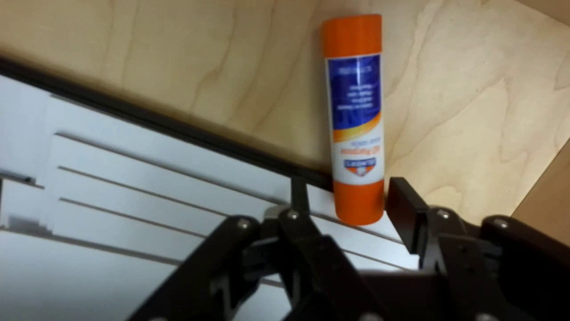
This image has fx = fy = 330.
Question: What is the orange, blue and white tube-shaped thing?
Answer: It is a glue stick.

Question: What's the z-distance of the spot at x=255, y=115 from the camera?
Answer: About 6.9 in

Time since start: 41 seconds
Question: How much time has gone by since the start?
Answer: It has been 41 seconds since the start.

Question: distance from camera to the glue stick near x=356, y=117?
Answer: About 5.9 in

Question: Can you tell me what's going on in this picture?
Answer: A black gripper is reaching around an Elmer's glue stick that lies on a pale wooden surface beside a white slotted panel.

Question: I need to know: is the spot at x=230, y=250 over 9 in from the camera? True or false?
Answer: False

